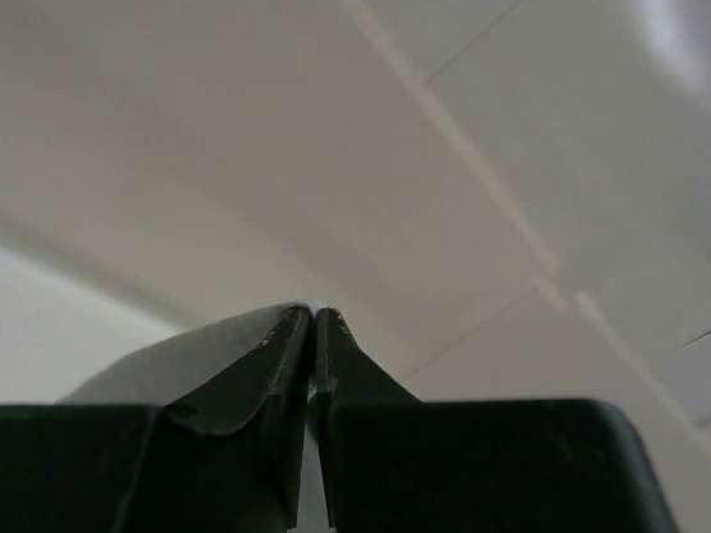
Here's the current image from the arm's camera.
**Question:** How far off is the spot at (x=552, y=8) from whoever took this picture? I need it in centimeters.
**Answer:** 65.4

**Question:** How far off is the spot at (x=648, y=298) from whoever took this picture? I need it in centimeters.
**Answer:** 113.8

**Question:** How far off is the spot at (x=291, y=362) from whoever took this picture? I need it in centimeters.
**Answer:** 10.0

**Question:** How far off is the spot at (x=36, y=355) from whoever took this picture? I need it in centimeters.
**Answer:** 59.9

**Question:** How far off is the spot at (x=517, y=273) from whoever took this picture? I need it in centimeters.
**Answer:** 95.9

**Question:** How far off is the spot at (x=52, y=131) from whoever took this picture? I need it in centimeters.
**Answer:** 57.7

**Question:** How far into the scene is the spot at (x=445, y=79), counting from the camera? I need it in centimeters.
**Answer:** 67.8

